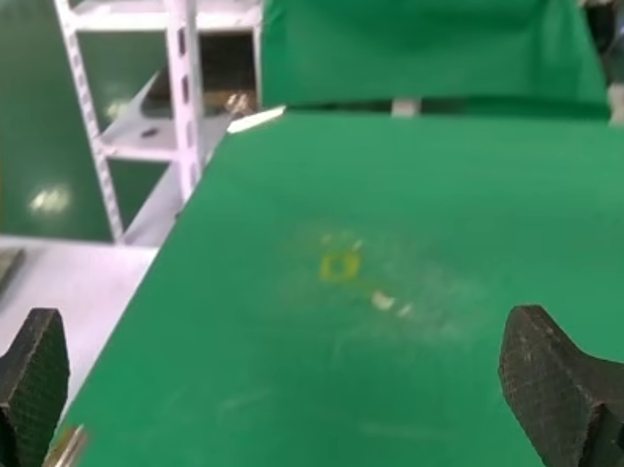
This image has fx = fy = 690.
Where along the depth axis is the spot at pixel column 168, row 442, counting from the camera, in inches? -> 17.0 in.
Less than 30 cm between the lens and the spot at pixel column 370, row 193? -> No.
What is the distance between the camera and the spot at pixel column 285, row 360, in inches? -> 19.4 in.
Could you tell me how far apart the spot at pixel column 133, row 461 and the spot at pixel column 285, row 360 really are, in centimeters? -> 13.0 cm.
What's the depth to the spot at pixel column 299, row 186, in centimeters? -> 67.4 cm.
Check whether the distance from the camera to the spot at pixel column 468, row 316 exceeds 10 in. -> Yes.
